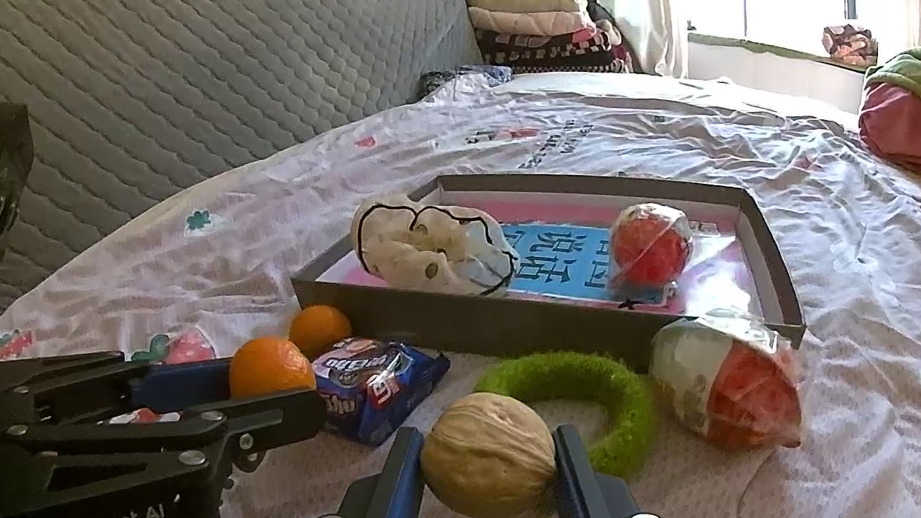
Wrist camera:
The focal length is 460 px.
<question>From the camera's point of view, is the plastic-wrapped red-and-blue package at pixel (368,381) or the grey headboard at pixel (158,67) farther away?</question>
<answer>the grey headboard</answer>
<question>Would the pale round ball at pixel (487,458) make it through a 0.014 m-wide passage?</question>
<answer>no</answer>
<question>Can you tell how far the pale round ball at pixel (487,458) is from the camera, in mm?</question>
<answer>~100 mm</answer>
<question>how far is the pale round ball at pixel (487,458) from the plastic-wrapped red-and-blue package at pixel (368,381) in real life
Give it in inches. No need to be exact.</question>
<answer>~4 in</answer>
